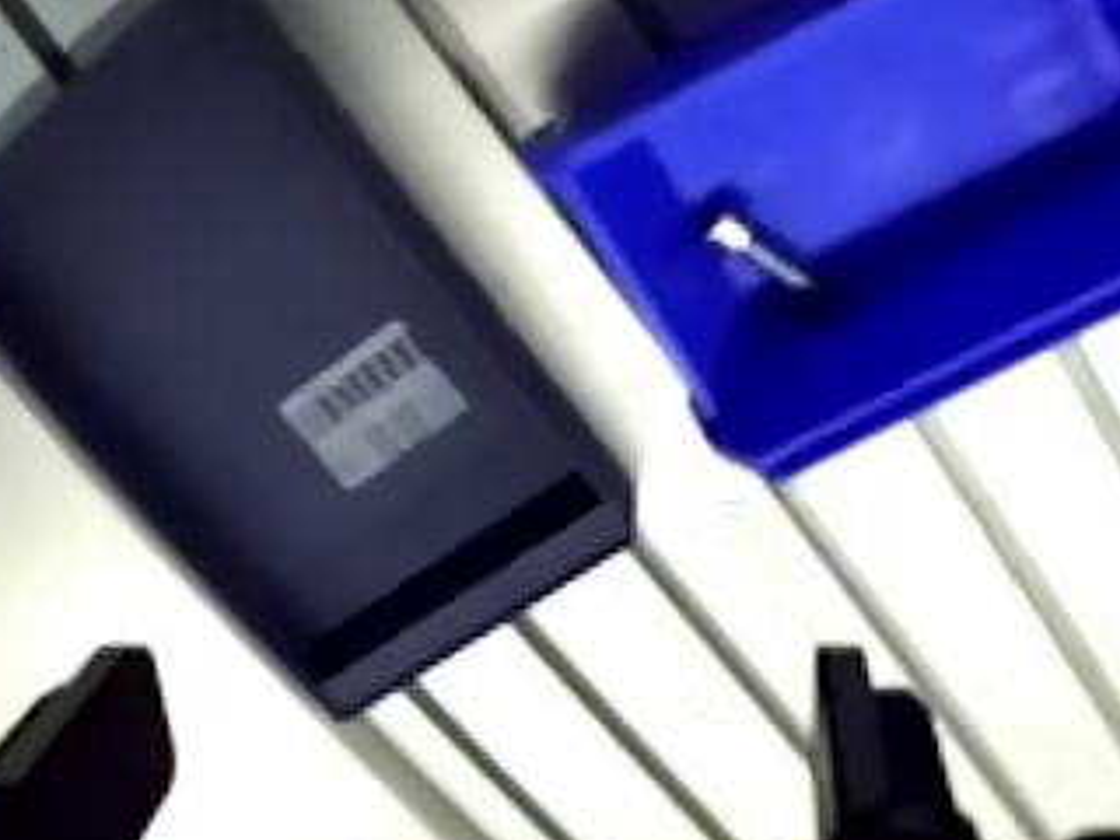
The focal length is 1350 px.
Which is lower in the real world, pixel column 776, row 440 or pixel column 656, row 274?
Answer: pixel column 656, row 274
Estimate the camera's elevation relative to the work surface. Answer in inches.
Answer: 15
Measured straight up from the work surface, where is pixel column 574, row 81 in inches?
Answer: 0
